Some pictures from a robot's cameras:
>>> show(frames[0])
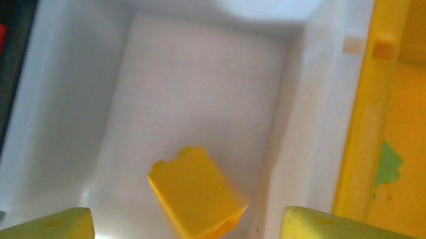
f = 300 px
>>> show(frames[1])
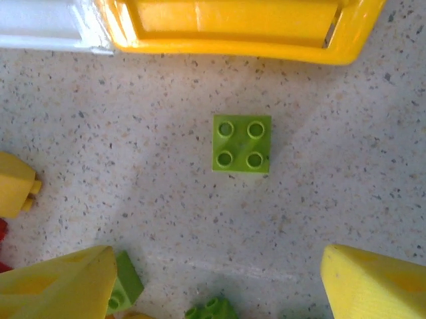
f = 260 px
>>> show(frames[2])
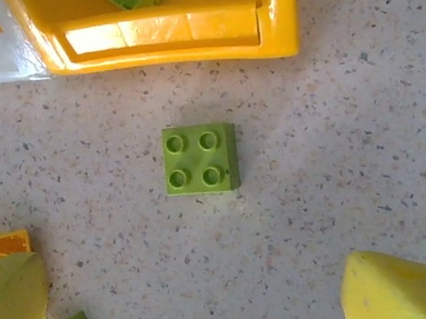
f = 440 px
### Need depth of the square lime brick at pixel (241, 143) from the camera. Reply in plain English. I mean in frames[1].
Looks like 14.0 centimetres.

